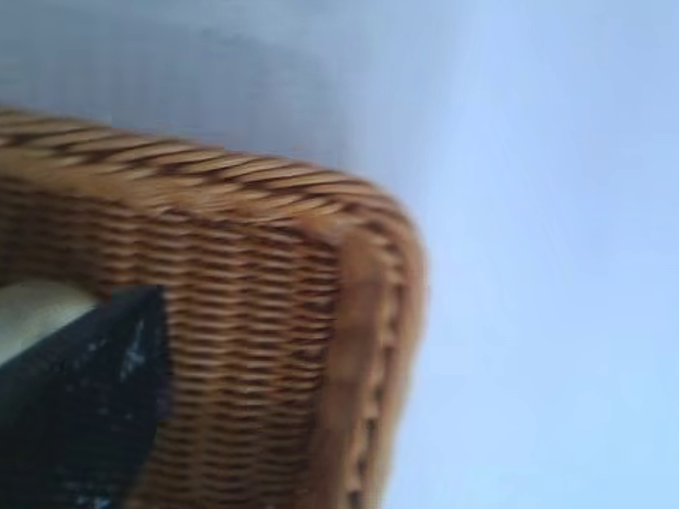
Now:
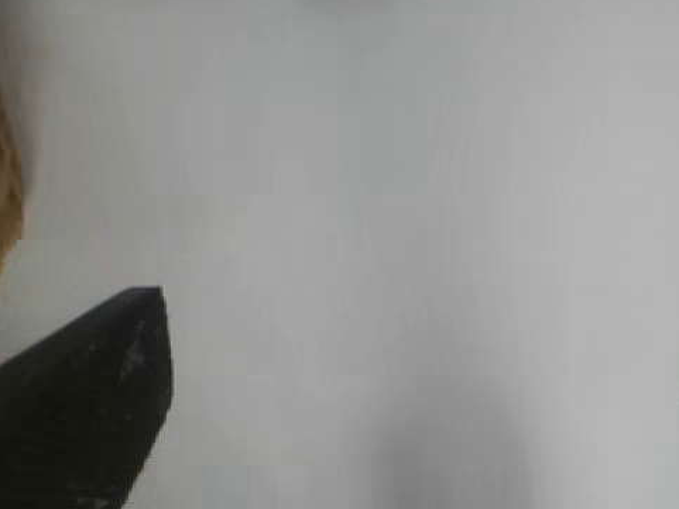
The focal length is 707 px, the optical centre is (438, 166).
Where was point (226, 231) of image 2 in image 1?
out of view
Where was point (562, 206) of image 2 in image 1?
out of view
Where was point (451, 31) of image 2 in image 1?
out of view
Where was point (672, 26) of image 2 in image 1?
out of view
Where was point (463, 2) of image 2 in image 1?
out of view
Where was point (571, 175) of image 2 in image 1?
out of view
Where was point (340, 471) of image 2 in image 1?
out of view
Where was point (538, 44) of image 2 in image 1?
out of view
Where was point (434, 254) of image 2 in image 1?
out of view
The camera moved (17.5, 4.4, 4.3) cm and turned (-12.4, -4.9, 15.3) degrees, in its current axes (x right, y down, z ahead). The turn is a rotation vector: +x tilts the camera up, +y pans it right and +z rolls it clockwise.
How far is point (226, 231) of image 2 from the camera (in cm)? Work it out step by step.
In image 1: out of view, so can't triangulate
Estimated depth ≈ 30.6 cm
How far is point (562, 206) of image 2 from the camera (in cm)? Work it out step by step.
In image 1: out of view, so can't triangulate
Estimated depth ≈ 30.9 cm
